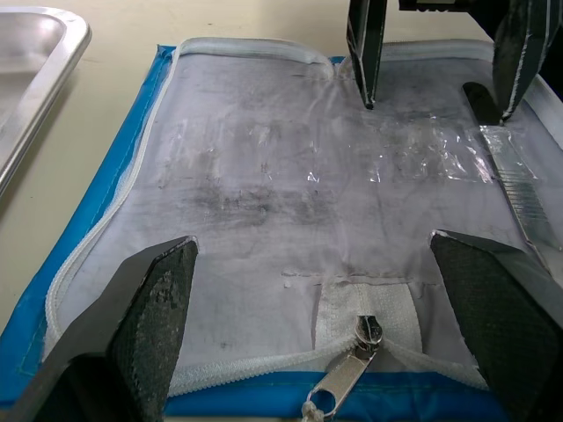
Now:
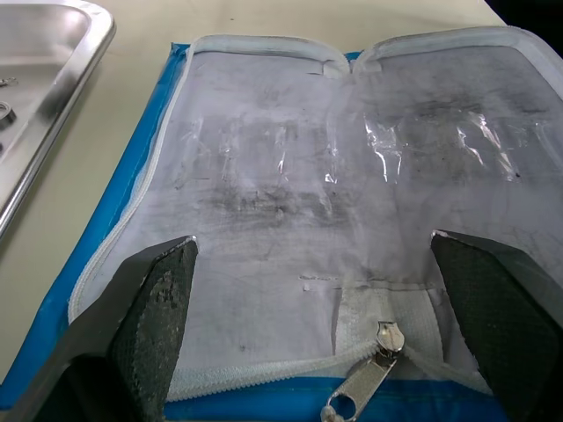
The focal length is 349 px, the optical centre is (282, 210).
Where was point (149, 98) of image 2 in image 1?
[134, 99]
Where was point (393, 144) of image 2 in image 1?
[375, 145]
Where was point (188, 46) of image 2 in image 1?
[174, 48]
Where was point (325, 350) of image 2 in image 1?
[304, 345]
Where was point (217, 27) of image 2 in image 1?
[204, 30]
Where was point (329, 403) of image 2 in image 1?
[309, 399]
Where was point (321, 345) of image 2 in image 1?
[301, 339]
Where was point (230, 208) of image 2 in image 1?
[213, 207]
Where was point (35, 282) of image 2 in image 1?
[15, 281]
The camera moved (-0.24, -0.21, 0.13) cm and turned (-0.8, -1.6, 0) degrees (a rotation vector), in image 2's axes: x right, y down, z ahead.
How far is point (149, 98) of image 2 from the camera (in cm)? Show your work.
Match in image 1: (134, 99)
Lens distortion: small
With the camera's turn undone = (134, 99) rotated by (0.8, 1.6, 0) degrees = (145, 95)
Parallax in x = 145 − 149 = -4 px, too small to triangulate
Estimated depth ≈ 16.3 cm
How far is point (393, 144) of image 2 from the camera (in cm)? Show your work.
Match in image 1: (375, 145)
Lens distortion: small
With the camera's turn undone = (375, 145) rotated by (0.8, 1.6, 0) degrees = (386, 139)
Parallax in x = 386 − 393 = -7 px, too small to triangulate
Estimated depth ≈ 13.0 cm
